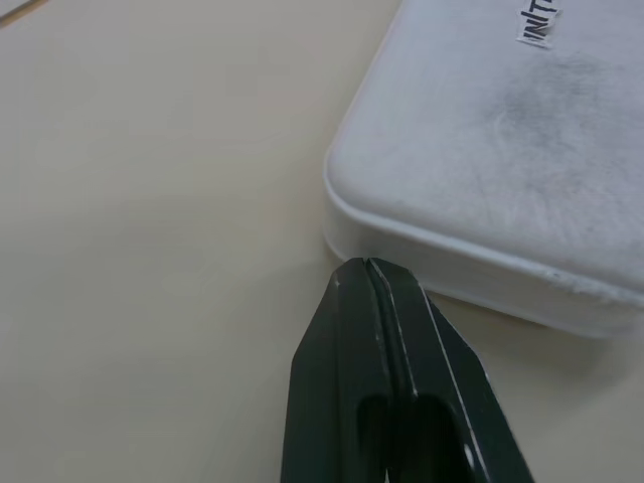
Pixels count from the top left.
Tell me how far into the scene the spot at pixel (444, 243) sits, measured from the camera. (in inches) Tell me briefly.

Somewhere near 3.2 in.

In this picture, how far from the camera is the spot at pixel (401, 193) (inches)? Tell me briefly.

Roughly 3.4 in from the viewpoint.

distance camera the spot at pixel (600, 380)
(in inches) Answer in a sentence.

I'd say 3.6 in.

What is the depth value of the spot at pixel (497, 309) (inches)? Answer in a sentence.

The depth is 3.7 in.

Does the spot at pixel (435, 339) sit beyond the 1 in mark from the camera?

Yes

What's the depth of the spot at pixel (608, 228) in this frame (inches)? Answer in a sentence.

Its depth is about 3.1 in.

